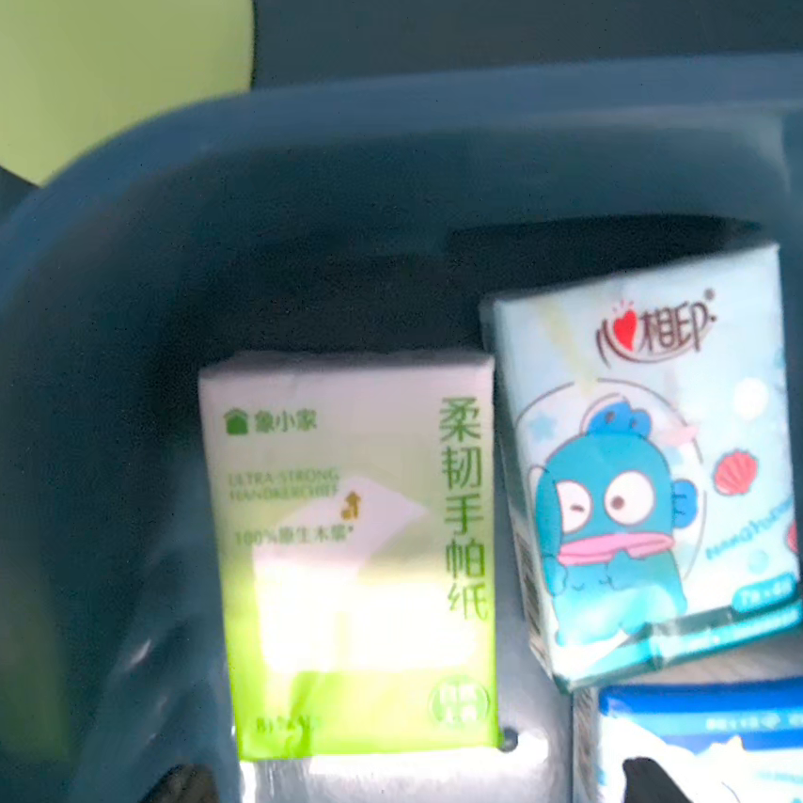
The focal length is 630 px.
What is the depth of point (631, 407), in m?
0.114
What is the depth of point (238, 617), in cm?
12.0
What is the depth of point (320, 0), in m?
0.126
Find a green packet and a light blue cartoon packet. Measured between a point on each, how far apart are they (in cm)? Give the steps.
Green packet: at (346, 445), depth ≈ 11.5 cm
Light blue cartoon packet: at (640, 362), depth ≈ 11.3 cm
Gap across the image ≈ 5.5 cm
Depth gap = 11.5 - 11.3 = 0.2 cm
Distance = √(gap across the image² + depth gap²) = √(5.5² + 0.2²) = 5.5 cm
